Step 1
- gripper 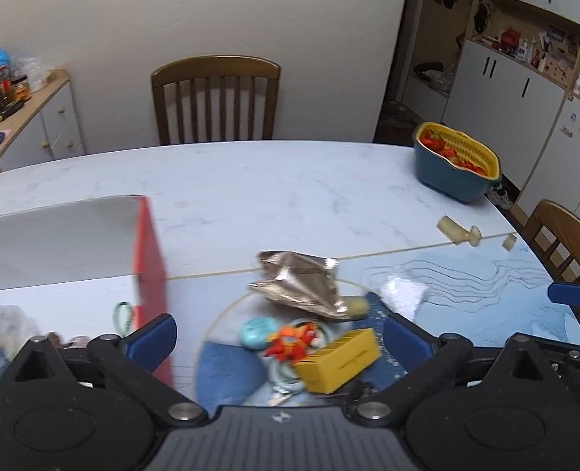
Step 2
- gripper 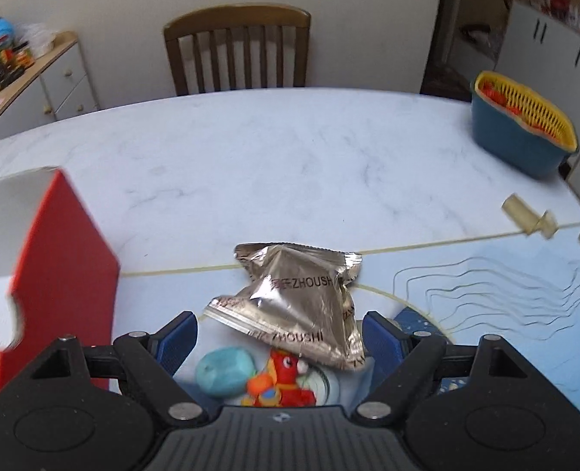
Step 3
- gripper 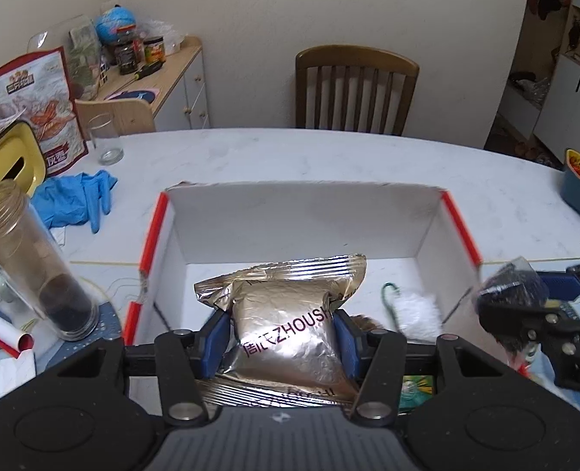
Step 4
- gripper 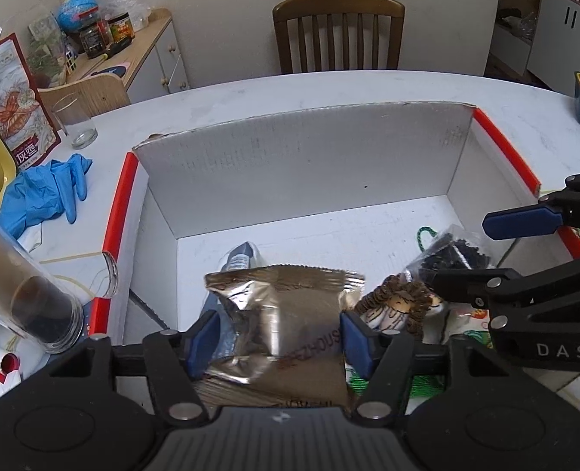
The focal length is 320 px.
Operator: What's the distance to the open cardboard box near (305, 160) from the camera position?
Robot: 9.8 in.
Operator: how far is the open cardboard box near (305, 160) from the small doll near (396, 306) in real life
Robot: 5.1 in.
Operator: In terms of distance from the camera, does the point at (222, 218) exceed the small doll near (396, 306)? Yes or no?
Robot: Yes.
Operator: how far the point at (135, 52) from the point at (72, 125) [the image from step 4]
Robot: 13.5 in.
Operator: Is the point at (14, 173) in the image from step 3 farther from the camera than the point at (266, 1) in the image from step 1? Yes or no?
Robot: No.
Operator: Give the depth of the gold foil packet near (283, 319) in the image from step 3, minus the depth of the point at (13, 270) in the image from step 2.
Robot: -3.6 in.
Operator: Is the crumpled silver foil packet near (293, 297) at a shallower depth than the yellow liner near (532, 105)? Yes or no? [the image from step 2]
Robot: Yes.
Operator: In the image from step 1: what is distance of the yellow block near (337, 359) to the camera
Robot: 9.8 in.
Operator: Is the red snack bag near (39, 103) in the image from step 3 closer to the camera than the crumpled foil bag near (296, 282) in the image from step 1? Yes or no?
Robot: No.
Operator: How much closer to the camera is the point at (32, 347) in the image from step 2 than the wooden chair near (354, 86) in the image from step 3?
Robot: 39.1 in.
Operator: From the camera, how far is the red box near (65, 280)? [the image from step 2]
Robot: 6.1 in.
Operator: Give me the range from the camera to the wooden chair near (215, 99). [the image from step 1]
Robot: 43.2 in.
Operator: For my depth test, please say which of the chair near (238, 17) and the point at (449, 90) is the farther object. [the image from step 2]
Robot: The point at (449, 90).
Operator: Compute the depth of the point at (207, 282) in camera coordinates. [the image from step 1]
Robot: 13.7 in.
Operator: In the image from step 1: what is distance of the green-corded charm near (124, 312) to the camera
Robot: 11.9 in.
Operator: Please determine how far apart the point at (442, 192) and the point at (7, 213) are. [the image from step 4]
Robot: 20.6 in.
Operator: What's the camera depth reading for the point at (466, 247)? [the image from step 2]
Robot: 10.7 in.
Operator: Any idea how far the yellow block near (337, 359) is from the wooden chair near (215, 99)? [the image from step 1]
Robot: 42.9 in.
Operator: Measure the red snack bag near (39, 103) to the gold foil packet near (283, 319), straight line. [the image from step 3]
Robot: 21.6 in.
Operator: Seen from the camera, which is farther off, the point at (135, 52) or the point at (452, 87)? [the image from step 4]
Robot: The point at (135, 52).
